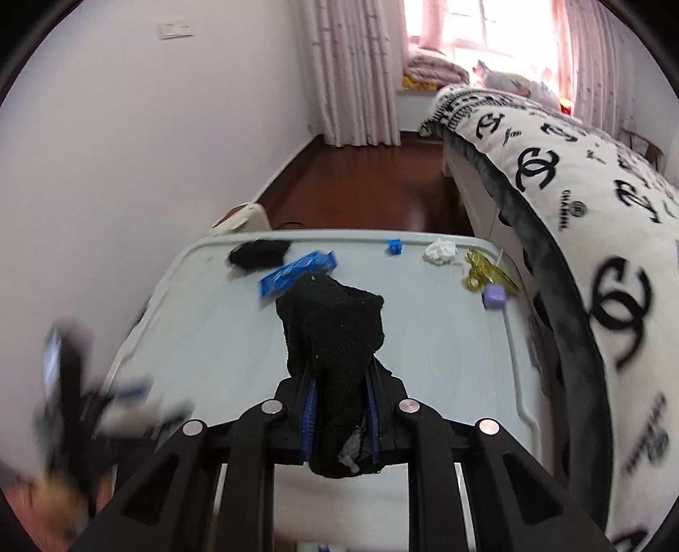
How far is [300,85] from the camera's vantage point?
45.03 inches

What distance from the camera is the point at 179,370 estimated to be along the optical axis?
298mm

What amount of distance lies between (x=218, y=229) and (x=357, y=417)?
733mm

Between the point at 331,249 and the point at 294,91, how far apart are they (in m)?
1.266

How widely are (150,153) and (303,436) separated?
737 millimetres

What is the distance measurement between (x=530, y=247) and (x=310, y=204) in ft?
3.275

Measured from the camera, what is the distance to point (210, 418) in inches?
9.96

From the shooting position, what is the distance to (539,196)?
26.4cm

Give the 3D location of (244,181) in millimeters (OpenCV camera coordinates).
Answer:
(-373, -431, 895)

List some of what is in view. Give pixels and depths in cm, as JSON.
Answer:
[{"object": "lilac block", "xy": [494, 297], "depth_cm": 29.4}, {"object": "blue brick", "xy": [394, 247], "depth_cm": 38.2}, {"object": "black sock", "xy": [335, 335], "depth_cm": 10.1}, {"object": "gold foil wrapper", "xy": [487, 271], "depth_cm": 31.8}, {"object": "crumpled white tissue", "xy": [441, 251], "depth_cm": 36.0}]

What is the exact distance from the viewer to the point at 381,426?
0.234 ft

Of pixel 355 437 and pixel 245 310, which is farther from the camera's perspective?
pixel 245 310

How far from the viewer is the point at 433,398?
245 mm

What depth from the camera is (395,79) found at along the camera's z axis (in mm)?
1144

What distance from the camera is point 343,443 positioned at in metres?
0.087

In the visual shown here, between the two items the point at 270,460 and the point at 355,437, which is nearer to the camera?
the point at 270,460

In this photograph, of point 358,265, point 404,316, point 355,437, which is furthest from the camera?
point 358,265

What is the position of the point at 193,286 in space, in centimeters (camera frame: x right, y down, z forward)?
(-25.8, -0.9, 40.4)
